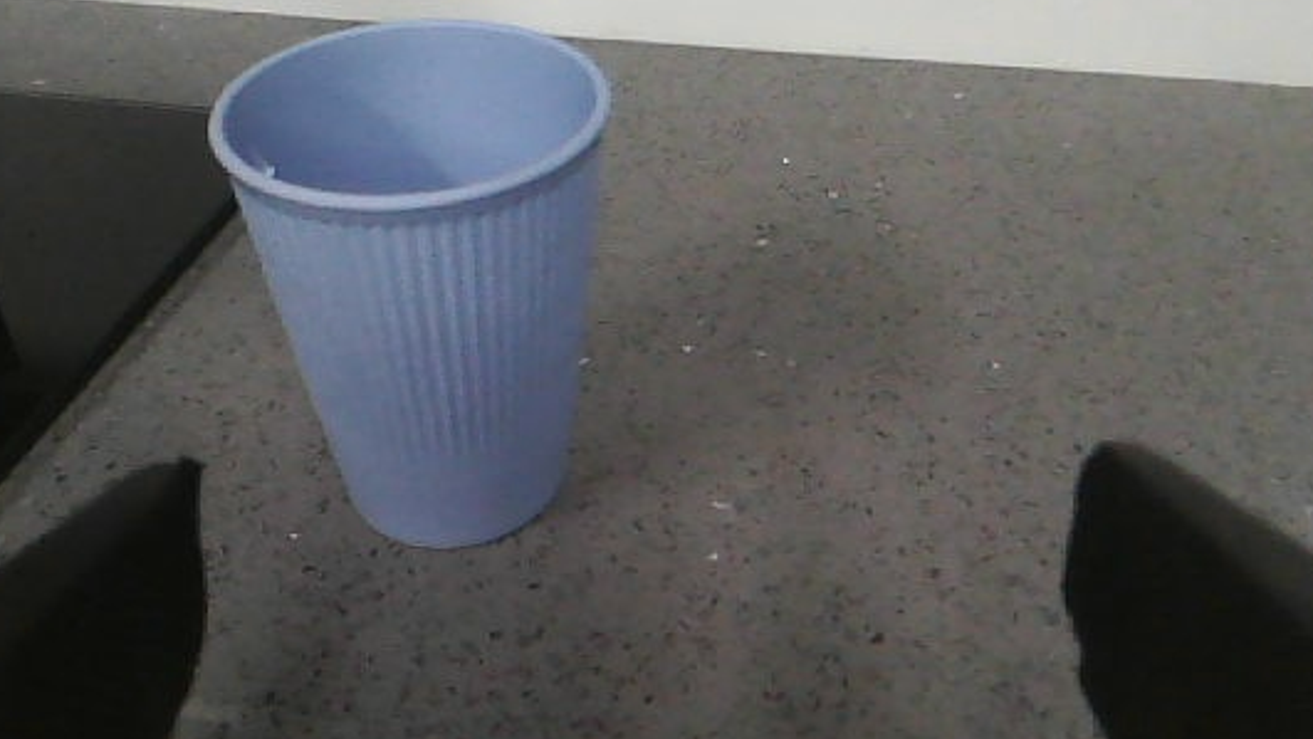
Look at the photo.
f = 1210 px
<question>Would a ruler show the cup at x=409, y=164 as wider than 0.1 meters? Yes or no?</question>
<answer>No</answer>
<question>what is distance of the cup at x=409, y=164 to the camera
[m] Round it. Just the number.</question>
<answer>0.29</answer>
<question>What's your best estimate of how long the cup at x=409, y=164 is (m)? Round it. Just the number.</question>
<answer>0.12</answer>
